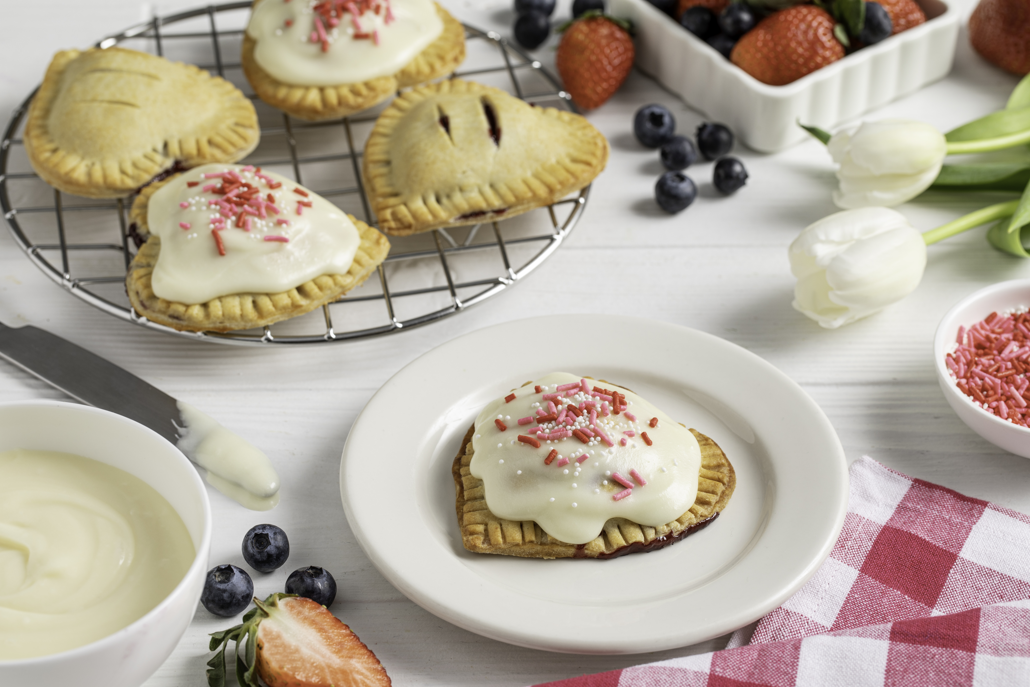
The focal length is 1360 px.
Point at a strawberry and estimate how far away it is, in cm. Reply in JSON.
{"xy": [594, 58], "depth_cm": 67.4}
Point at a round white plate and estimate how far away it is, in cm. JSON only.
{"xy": [620, 587], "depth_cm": 45.9}
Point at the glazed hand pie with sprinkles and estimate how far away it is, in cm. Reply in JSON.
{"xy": [583, 474], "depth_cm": 46.5}
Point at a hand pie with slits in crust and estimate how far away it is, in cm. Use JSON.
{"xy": [473, 158], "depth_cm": 59.7}
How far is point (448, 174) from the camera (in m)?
0.59
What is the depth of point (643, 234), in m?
0.62
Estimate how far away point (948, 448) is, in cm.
52.1
